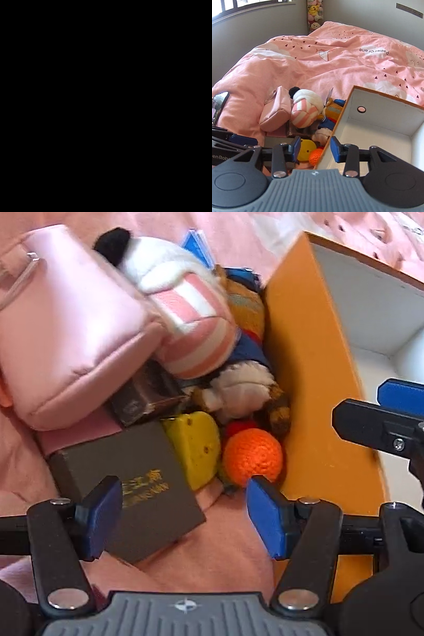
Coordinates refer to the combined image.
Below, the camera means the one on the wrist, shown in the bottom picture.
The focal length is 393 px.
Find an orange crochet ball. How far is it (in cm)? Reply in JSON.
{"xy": [254, 453], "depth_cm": 24.9}
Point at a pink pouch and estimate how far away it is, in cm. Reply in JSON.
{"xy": [66, 334], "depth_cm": 19.1}
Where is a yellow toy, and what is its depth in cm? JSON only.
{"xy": [193, 449], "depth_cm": 25.0}
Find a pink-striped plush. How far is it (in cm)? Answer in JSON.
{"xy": [183, 313], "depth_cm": 21.0}
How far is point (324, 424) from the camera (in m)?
0.227
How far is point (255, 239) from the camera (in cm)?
39.5
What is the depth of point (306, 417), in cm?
24.5
